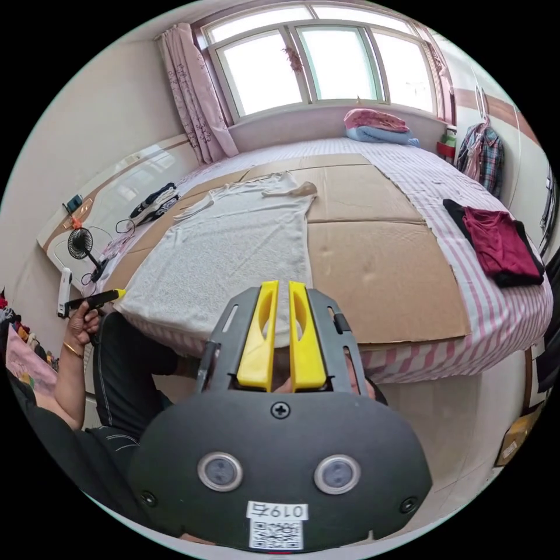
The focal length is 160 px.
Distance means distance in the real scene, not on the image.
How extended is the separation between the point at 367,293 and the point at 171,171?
2840 mm

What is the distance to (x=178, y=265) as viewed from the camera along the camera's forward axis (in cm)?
49.8

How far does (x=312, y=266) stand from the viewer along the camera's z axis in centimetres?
34.9

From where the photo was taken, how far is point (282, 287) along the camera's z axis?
0.318 m

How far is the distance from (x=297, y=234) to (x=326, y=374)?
393 millimetres

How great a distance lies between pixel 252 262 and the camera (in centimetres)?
39.9

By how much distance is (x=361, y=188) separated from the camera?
1.694ft

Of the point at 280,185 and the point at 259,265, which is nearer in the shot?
the point at 259,265

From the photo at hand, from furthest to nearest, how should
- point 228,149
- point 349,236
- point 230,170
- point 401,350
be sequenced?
point 228,149 → point 230,170 → point 349,236 → point 401,350

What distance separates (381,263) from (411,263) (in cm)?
7.3

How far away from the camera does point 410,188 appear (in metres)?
0.501

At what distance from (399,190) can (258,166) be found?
3.528ft

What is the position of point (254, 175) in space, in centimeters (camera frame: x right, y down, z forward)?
(-17.7, -74.9, 94.5)

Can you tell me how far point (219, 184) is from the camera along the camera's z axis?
1.027 m

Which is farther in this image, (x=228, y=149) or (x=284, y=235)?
(x=228, y=149)

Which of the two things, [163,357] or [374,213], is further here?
[163,357]

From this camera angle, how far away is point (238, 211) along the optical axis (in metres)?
0.604

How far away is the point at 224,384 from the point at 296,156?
169.4cm

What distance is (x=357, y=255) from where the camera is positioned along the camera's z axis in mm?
338

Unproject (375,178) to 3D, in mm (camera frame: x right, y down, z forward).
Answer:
(426, -485, 560)

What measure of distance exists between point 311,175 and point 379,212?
0.485 metres

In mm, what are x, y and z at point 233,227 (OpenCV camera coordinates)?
(-165, -210, 535)

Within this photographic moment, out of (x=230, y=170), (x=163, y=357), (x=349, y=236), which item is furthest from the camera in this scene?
(x=230, y=170)
